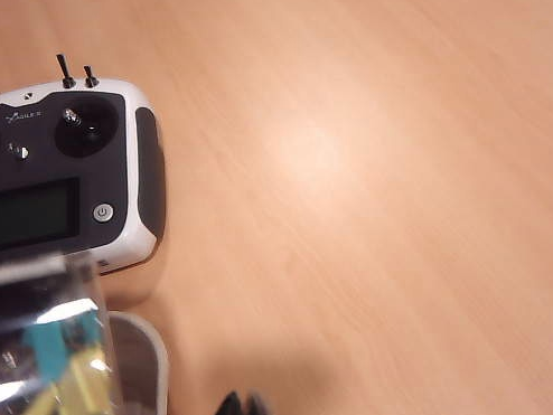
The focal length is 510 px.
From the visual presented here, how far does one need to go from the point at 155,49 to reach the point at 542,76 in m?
0.331

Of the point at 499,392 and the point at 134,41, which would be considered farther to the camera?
the point at 134,41

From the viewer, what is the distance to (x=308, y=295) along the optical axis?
0.332 meters

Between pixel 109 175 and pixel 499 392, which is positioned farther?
pixel 109 175

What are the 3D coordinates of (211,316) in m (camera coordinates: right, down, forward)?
(-0.043, 0.072, 0.338)

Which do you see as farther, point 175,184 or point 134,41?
point 134,41

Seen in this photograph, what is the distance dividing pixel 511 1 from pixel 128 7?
35.9cm

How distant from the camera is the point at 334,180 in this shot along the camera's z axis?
0.371 meters

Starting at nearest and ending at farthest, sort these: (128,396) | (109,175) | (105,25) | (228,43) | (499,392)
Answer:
(499,392), (128,396), (109,175), (228,43), (105,25)

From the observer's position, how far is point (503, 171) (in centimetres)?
35.0

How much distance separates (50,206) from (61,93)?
87 mm

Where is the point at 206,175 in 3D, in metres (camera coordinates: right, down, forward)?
(-0.054, -0.025, 0.395)

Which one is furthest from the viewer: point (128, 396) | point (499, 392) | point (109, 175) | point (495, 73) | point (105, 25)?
point (105, 25)

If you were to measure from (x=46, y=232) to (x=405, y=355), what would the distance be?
24.3cm

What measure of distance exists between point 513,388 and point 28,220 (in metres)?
0.318

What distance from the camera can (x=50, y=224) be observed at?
341 millimetres

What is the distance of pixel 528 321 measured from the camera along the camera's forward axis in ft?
0.983

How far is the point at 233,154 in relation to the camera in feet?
1.312

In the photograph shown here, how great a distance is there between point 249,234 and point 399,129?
139 mm

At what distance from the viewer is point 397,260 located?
1.093 ft

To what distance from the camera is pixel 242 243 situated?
360 mm

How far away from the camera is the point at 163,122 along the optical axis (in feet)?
1.411

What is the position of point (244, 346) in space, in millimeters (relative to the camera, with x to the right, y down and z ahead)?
(-20, 88, 324)
